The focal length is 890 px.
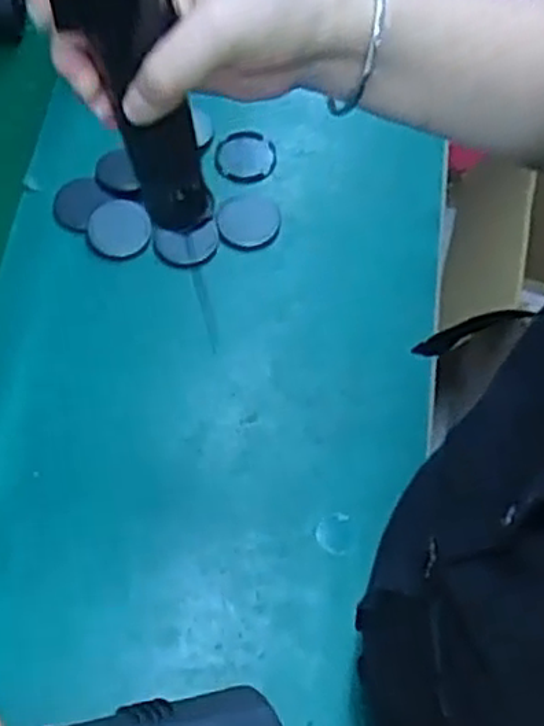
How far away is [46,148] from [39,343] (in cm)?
16.6

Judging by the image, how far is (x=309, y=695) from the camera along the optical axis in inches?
21.34

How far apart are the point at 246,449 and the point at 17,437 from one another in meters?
0.16

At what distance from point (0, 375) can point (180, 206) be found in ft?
0.82

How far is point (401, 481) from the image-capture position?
621 millimetres

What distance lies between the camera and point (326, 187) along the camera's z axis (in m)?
0.74

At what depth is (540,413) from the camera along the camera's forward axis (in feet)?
0.94

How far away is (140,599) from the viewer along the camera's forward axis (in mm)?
566

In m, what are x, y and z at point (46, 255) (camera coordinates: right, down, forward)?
(-0.178, -0.083, 0.692)

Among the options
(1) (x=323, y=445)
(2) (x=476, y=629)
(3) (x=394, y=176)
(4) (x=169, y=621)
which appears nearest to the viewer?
(2) (x=476, y=629)

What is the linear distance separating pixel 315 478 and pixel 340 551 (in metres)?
0.06

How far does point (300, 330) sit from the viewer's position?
0.68 metres

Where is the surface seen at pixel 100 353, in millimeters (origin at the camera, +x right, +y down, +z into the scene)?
(-128, -6, 653)

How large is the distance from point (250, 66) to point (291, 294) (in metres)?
0.32

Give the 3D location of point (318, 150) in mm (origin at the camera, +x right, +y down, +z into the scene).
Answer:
(36, -173, 759)

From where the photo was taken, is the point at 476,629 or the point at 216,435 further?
the point at 216,435

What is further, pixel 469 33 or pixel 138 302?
pixel 138 302

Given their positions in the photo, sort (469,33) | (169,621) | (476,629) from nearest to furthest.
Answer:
1. (476,629)
2. (469,33)
3. (169,621)

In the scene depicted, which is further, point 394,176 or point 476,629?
point 394,176

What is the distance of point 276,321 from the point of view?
0.68 metres

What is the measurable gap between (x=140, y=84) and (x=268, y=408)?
12.31 inches

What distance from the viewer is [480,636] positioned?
0.29m

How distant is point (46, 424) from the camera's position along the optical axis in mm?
618
